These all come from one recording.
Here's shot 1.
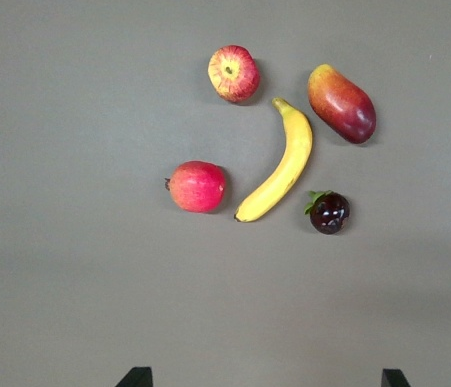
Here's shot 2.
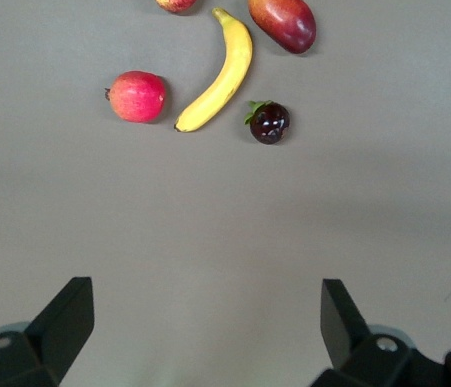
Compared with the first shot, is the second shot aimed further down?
yes

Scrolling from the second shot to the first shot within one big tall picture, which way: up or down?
up

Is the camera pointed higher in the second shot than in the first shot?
no

